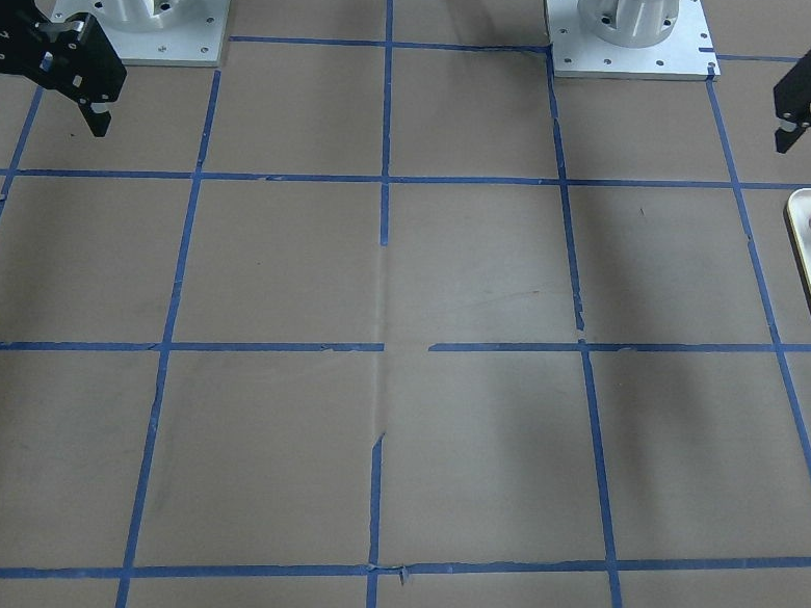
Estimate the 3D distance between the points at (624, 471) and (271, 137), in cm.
62.0
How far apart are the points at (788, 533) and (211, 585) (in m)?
0.598
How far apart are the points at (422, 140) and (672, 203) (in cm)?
34.9
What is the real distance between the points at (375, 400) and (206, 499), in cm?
20.4
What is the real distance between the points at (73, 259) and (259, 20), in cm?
45.2
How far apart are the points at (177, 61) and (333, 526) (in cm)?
68.4
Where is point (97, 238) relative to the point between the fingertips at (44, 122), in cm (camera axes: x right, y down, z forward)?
-12.3, 9.0, 34.5
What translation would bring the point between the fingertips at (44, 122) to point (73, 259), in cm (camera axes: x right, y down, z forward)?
-14.5, 11.5, 33.0
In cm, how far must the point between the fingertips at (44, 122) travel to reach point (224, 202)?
38.5
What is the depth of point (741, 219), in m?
0.963
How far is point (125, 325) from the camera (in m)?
0.849
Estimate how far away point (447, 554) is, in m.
0.743
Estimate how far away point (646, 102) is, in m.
1.057
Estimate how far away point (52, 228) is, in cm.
90.9
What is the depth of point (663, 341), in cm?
87.3
